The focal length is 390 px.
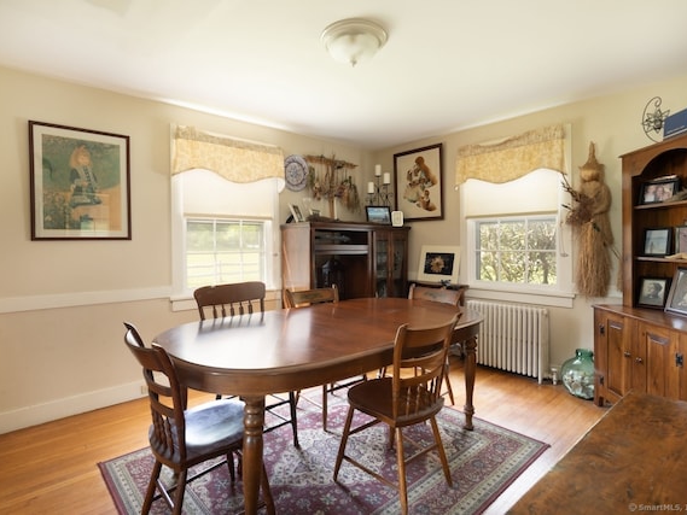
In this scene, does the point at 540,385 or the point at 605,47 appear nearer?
the point at 605,47

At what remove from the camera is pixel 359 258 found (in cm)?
422

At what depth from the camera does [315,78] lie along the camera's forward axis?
2803 millimetres

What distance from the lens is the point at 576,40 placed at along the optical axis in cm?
227

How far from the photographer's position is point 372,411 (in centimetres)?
184

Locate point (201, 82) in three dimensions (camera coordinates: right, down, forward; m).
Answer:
(-1.05, -1.29, 2.86)

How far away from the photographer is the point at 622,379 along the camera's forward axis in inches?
105

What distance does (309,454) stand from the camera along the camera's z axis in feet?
7.46

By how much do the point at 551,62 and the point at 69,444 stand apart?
12.9 feet

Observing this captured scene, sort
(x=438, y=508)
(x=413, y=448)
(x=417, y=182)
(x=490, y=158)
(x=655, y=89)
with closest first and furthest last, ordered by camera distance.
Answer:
(x=438, y=508) < (x=413, y=448) < (x=655, y=89) < (x=490, y=158) < (x=417, y=182)

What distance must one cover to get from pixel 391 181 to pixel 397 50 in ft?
7.72

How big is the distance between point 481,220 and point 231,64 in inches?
106

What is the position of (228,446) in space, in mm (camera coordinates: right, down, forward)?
(-462, 762, 1562)

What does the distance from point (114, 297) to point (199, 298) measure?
1004 millimetres

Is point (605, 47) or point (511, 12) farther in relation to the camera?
point (605, 47)

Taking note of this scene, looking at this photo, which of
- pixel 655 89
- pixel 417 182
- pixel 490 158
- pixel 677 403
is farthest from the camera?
pixel 417 182

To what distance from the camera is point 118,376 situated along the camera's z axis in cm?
302

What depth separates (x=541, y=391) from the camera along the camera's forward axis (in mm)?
3201

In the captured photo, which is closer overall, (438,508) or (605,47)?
(438,508)

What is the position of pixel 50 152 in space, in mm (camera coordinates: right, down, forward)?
(-2039, -730, 2700)

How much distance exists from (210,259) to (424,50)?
2.41 metres

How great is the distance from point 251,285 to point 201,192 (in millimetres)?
1212

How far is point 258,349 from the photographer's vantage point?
5.51 feet
